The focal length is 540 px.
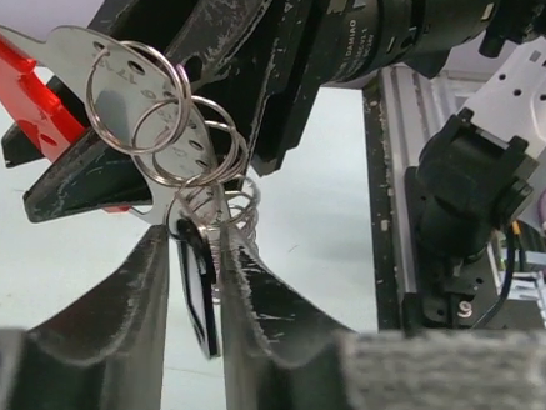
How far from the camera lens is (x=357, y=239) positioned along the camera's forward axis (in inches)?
22.75

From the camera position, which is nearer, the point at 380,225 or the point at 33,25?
the point at 380,225

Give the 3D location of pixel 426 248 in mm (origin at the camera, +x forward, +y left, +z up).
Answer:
(557, -148, -41)

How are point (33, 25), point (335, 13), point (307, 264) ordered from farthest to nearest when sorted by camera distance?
point (33, 25)
point (307, 264)
point (335, 13)

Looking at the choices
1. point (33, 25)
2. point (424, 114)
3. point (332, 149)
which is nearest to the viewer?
point (332, 149)

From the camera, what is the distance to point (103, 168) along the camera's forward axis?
7.13 inches

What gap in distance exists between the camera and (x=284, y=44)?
6.41 inches

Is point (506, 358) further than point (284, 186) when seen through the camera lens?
No

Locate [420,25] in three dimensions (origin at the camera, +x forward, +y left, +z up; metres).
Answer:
(0.216, -0.057, 0.071)

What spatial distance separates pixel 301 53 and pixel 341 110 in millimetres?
552

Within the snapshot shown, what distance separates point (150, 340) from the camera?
3.24 inches

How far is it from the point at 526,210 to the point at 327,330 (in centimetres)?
59.6

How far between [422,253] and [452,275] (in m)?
0.03

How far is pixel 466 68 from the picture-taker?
776 mm

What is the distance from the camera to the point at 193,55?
0.16 metres

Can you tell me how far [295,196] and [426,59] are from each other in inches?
14.11

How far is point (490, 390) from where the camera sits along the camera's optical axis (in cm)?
3.5

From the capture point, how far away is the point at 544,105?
1.451 ft

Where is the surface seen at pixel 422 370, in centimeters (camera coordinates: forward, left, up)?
(3.6, -0.9, -1.0)

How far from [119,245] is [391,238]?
0.28 m

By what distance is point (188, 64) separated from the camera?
167 millimetres

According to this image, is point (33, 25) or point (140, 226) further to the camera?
point (33, 25)
